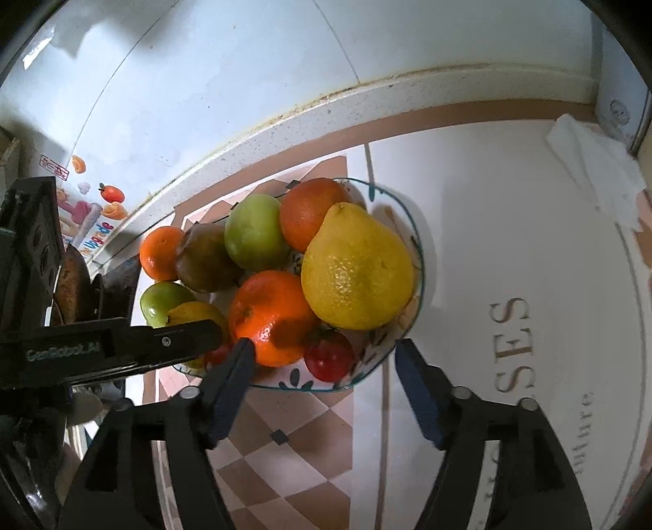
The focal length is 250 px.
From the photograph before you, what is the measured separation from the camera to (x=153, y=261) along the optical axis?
0.699 ft

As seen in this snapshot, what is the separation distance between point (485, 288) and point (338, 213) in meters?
0.110

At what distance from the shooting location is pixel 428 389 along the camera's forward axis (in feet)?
0.240

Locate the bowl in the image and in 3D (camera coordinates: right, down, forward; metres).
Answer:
[416, 245], at (0.056, -0.019, 0.146)

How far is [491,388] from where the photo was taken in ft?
0.396

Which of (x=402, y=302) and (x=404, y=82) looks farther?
(x=404, y=82)

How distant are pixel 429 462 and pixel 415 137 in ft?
0.891

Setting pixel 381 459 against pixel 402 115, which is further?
pixel 402 115

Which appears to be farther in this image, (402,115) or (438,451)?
(402,115)

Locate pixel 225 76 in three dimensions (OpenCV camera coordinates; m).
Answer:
(-0.102, -0.206, 0.183)

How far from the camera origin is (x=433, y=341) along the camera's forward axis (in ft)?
0.488

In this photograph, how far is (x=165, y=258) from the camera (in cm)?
21.5

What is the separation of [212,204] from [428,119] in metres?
0.294

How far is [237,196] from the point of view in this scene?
0.294 metres

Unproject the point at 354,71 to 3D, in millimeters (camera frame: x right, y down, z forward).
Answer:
(30, -205, 189)

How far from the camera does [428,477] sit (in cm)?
11.5

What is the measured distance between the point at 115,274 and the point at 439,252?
649mm

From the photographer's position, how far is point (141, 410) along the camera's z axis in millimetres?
60
